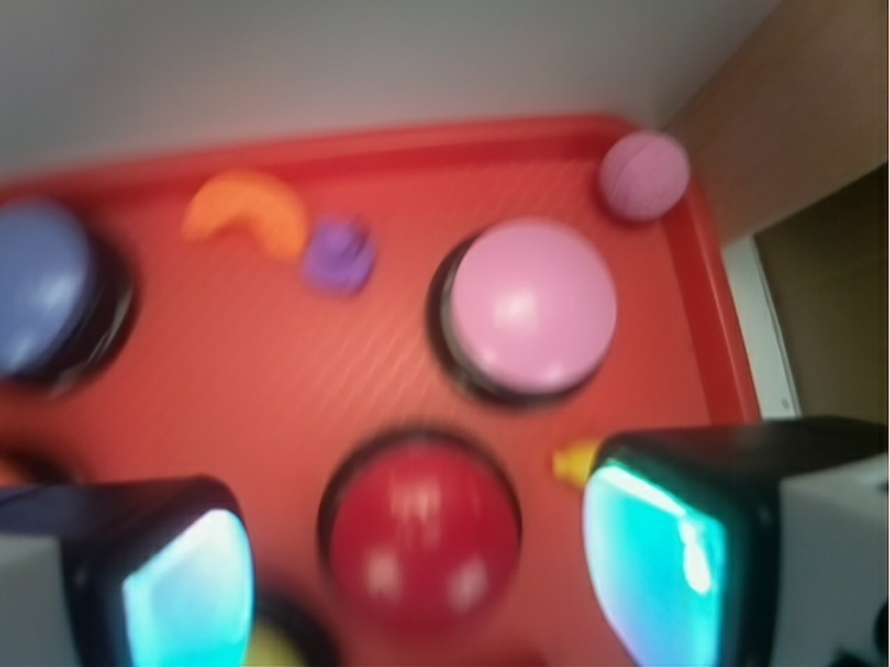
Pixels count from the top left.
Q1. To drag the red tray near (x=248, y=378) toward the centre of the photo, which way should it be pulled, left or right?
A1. right

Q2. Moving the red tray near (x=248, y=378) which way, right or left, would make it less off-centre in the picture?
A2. right

